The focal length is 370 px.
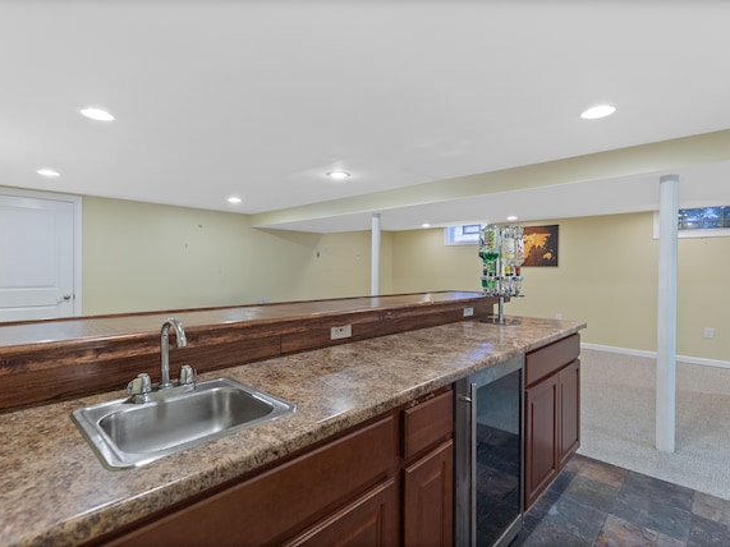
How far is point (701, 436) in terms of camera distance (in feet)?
9.49

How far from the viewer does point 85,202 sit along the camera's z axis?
4474 millimetres

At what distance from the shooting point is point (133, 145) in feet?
8.74

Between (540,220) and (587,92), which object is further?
(540,220)

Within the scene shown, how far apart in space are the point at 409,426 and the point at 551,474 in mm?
1403

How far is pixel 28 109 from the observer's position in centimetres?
204

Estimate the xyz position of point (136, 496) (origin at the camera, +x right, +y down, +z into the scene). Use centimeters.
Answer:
(-38, 37, 60)

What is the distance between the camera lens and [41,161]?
3.05 meters

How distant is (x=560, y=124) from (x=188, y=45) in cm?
213

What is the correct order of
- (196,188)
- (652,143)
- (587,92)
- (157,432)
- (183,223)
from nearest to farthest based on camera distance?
(157,432) → (587,92) → (652,143) → (196,188) → (183,223)

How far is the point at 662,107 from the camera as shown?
83.0 inches

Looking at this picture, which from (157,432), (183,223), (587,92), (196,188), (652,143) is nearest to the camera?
(157,432)

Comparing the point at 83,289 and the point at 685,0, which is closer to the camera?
the point at 685,0

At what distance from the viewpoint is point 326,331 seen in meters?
1.69

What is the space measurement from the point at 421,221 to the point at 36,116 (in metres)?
4.46

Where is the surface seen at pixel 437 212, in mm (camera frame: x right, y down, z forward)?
(915, -768, 4679)

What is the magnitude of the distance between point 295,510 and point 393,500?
14.9 inches

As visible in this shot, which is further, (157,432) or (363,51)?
(363,51)

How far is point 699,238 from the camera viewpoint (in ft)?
15.9

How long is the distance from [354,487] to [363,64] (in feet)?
5.47

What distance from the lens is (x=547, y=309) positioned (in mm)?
6127

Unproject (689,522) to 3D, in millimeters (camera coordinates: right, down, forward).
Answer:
(1663, 1277, 1941)

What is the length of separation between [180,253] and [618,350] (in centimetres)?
656
